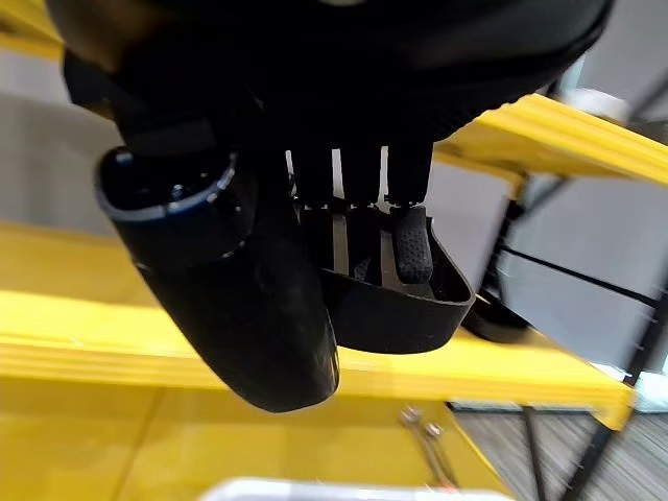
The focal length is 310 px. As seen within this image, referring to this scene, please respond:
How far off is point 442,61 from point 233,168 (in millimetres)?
41

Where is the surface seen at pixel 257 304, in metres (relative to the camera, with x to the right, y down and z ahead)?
(-0.019, 0.011, 0.076)

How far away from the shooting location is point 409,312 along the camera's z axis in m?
0.099

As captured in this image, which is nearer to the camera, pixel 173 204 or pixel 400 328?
pixel 173 204

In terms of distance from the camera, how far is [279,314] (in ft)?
0.265

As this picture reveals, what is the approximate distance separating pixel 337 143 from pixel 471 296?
7.1 cm

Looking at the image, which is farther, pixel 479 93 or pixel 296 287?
pixel 296 287

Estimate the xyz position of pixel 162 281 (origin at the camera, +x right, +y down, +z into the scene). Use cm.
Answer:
(-3.7, 0.4, 6.8)

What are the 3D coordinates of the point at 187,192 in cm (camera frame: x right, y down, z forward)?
(-2.8, -1.3, 6.0)

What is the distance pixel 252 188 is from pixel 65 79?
3.5cm

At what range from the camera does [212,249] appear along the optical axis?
65 millimetres

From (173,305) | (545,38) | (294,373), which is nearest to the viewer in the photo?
(545,38)

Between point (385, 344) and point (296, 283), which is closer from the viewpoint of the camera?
point (296, 283)

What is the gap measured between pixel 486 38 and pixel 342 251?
78 millimetres

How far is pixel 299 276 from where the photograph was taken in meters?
0.083

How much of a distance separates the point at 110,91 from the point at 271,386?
0.082m

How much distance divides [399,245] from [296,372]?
0.059 meters

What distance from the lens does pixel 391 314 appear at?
0.100 meters

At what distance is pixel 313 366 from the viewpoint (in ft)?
0.319

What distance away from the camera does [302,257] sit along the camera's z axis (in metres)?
0.084

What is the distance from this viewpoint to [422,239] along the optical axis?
0.121m

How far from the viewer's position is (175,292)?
6.9 centimetres

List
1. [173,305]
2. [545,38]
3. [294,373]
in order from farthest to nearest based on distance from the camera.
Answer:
[294,373]
[173,305]
[545,38]
